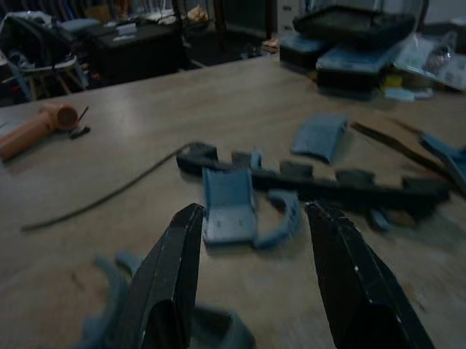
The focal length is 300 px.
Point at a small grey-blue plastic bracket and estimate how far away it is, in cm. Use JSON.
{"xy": [317, 137], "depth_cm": 33.4}
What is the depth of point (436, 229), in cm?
23.8
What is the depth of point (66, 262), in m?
0.245
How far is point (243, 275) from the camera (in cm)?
22.2
